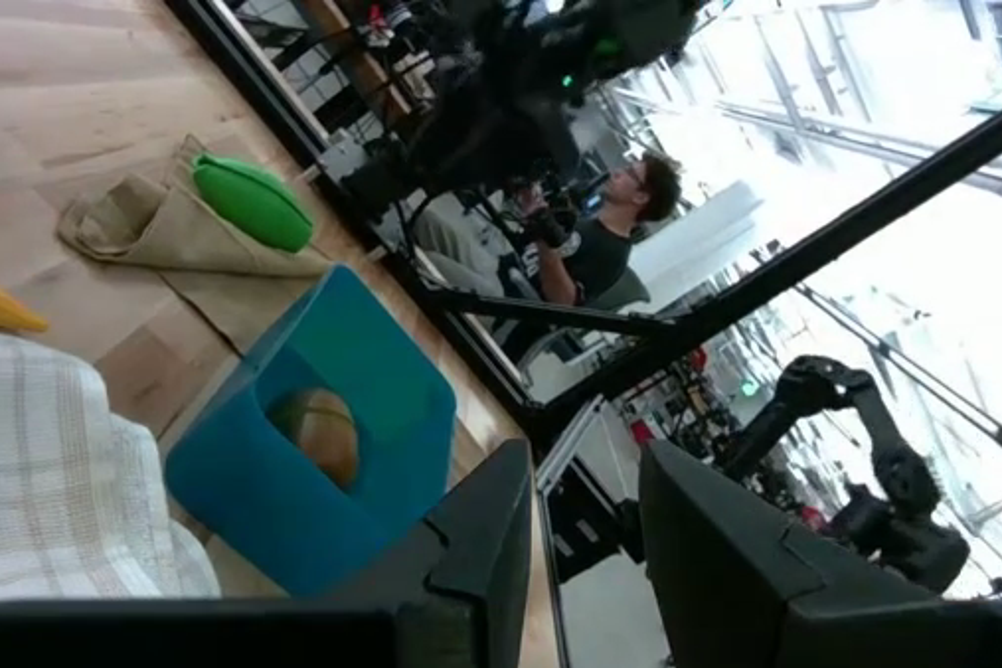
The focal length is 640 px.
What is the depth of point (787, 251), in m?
0.742
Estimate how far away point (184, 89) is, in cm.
53.2
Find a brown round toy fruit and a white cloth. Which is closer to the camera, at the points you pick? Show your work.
Brown round toy fruit: pixel (311, 417), depth ~ 33.2 cm
White cloth: pixel (34, 514), depth ~ 20.0 cm
Compare the depths: 20.0 < 33.2
Answer: white cloth
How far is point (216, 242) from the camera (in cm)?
40.1
